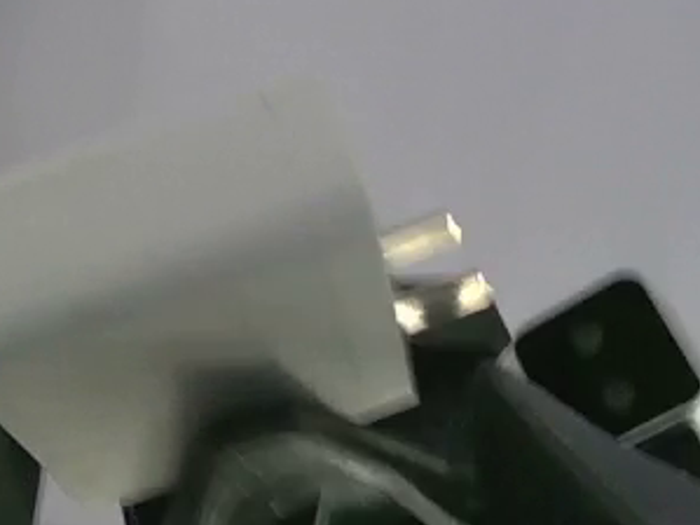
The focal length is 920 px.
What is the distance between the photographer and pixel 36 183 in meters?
0.11

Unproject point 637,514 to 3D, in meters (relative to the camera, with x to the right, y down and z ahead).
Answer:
(0.027, 0.023, 0.087)

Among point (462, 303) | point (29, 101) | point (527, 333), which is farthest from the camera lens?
point (29, 101)

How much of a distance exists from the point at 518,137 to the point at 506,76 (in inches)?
2.25

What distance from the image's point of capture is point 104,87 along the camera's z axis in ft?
2.63

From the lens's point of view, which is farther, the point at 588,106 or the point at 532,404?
the point at 588,106

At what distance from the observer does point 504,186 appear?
0.87 metres

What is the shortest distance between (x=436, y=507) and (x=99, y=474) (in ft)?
0.21

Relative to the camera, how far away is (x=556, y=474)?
0.11m

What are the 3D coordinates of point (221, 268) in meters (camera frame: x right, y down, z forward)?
(-0.015, 0.001, 0.108)

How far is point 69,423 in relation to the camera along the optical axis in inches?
4.85

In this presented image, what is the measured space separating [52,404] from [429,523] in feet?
0.26

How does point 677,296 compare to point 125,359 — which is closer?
point 125,359

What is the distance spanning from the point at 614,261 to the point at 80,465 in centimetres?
82.5

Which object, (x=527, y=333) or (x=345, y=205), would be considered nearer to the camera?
(x=345, y=205)

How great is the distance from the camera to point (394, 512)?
177 millimetres

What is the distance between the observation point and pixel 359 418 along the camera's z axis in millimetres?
148

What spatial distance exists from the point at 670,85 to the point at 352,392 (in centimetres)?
82.1

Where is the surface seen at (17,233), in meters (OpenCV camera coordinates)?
(-0.040, -0.004, 0.108)

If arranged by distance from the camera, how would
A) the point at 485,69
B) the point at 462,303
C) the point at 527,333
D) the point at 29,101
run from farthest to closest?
the point at 485,69 → the point at 29,101 → the point at 527,333 → the point at 462,303

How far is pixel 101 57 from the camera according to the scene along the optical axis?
79.7cm

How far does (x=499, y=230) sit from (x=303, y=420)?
76.4cm

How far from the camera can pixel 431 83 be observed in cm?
84.7
